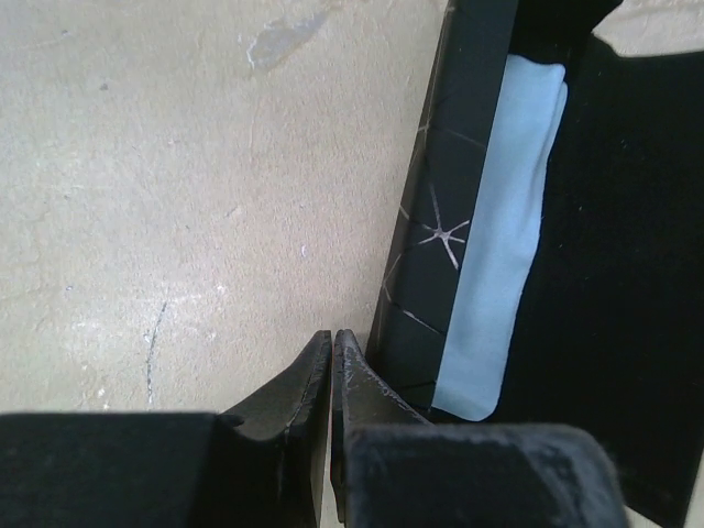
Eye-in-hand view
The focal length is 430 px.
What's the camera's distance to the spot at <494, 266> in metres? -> 0.157 meters or so.
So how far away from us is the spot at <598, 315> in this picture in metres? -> Its depth is about 0.162 meters.
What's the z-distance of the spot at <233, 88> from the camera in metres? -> 0.154 meters, roughly.
